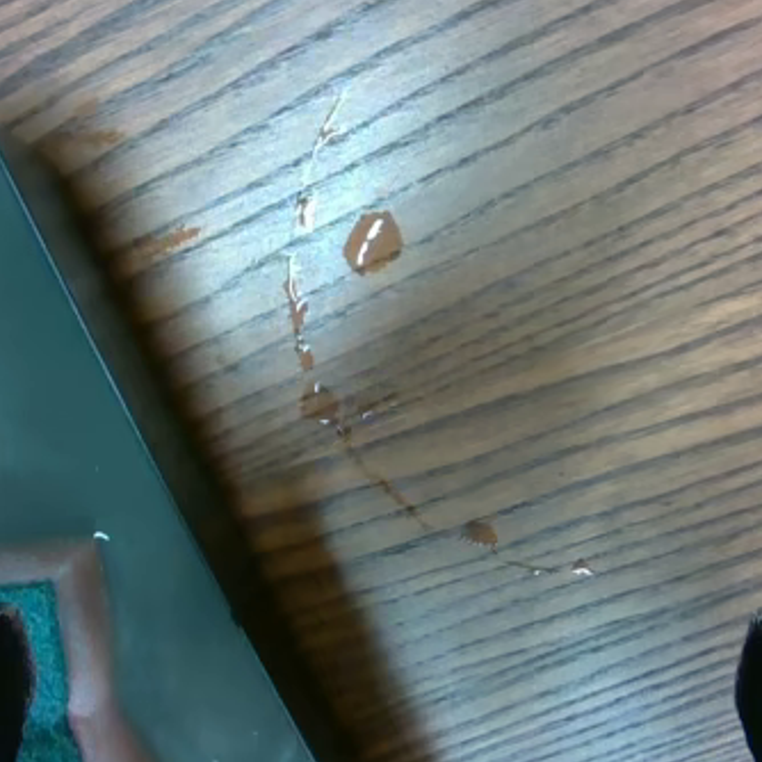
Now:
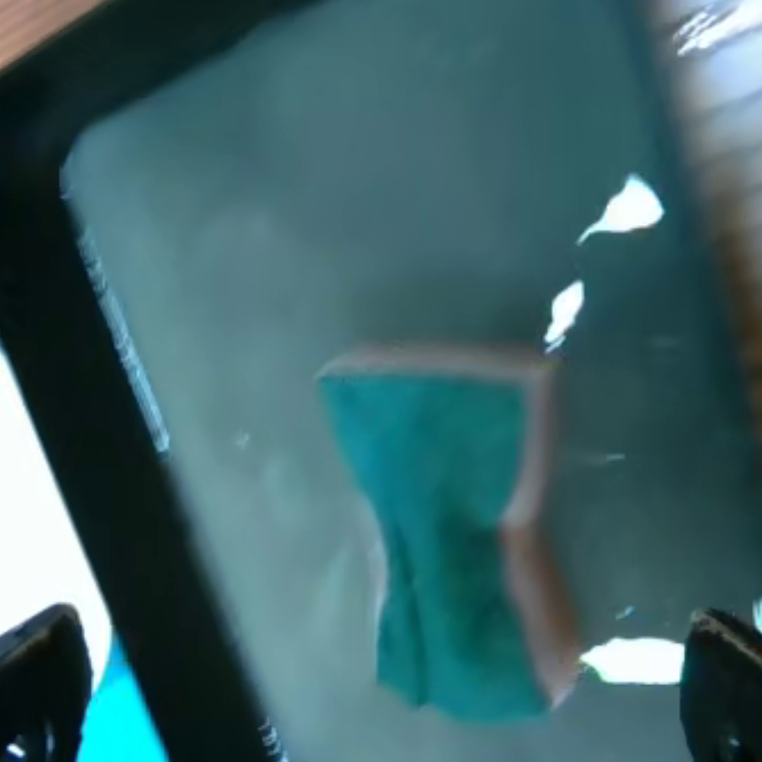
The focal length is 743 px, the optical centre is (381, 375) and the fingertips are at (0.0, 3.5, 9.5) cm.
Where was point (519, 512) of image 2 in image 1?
[82, 702]
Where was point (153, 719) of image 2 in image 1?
out of view
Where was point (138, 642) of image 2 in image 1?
out of view
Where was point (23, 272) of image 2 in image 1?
out of view
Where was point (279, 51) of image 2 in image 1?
out of view
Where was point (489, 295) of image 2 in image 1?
[12, 495]
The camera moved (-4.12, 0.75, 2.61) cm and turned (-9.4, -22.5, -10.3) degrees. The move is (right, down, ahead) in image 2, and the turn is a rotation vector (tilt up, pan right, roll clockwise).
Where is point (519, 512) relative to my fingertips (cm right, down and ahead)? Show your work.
Same point in image 1: (82, 702)
Lens distortion: small
With the camera's turn undone = (82, 702) rotated by (9.4, 22.5, 10.3) degrees = (359, 519)
Shift in x = 359 - 519 = -160 px
Pixels from centre = 359 - 381 = -22 px
Depth = (focal length × move right - pixels from centre × move ahead) / shift = (743 × (-4.12) - (-22) × 2.61) / (-160) = (-3061.16 - (-57.42)) / (-160) = -3003.74 / (-160) = 18.8 cm
Right of the camera = (x - centre x) × depth / focal length = (519 - 381) × 18.8 / 743 = 3.5 cm
Down from the camera = (y - centre y) × depth / focal length = (512 - 375) × 18.8 / 743 = 3.5 cm
From the fingertips = (right, down, depth) - fingertips = (3.5, 3.5, 18.8) - (0.0, 3.5, 9.5) = (3.5, 0.0, 9.3) cm
Between the fingers? no
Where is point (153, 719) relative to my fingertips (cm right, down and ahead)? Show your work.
Same point in image 1: out of view, so can't triangulate
Estimated depth ≈ 22.9 cm
Right of the camera = (x - centre x) × depth / focal length = (153 - 381) × 22.9 / 743 = -7.0 cm
Down from the camera = (y - centre y) × depth / focal length = (719 - 375) × 22.9 / 743 = 10.6 cm
From the fingertips = (right, down, depth) - fingertips = (-7.0, 10.6, 22.9) - (0.0, 3.5, 9.5) = (-7.0, 7.1, 13.4) cm
Between the fingers? no
